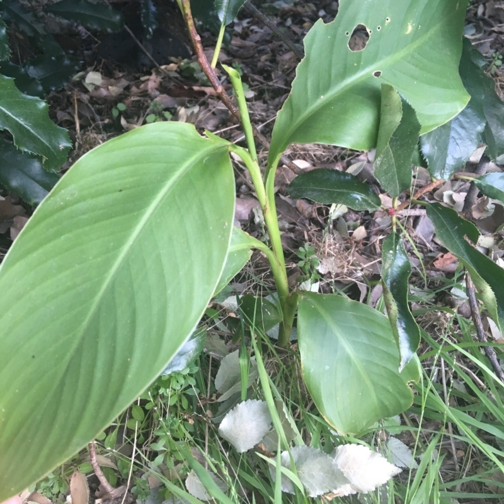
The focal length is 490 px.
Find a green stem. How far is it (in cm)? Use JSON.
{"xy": [242, 110], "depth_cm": 47.9}
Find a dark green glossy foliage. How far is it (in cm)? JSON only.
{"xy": [399, 297], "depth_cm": 45.7}
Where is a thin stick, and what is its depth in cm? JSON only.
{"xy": [99, 469], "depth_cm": 57.2}
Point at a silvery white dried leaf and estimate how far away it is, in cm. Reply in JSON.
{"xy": [312, 471], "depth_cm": 52.1}
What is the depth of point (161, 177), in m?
0.421
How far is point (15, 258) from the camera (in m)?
0.389
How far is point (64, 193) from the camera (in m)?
0.401
